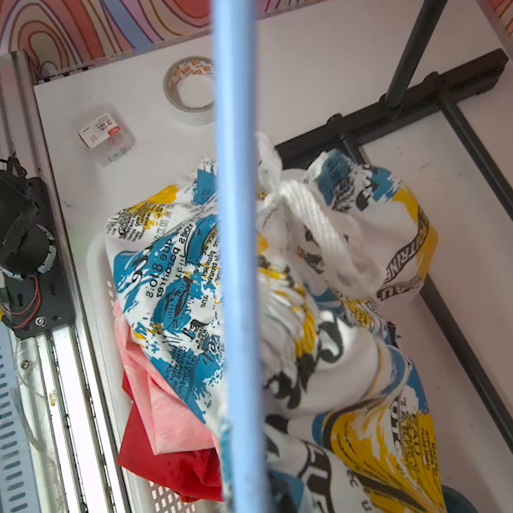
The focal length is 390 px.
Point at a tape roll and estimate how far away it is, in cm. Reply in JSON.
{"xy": [194, 67], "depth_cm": 56.8}
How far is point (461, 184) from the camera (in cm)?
53.7
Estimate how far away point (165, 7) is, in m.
0.600
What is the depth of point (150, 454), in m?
0.337
